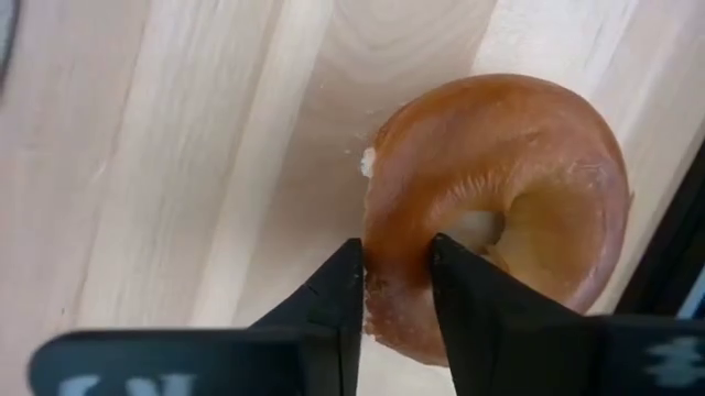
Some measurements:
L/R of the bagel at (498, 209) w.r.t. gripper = right
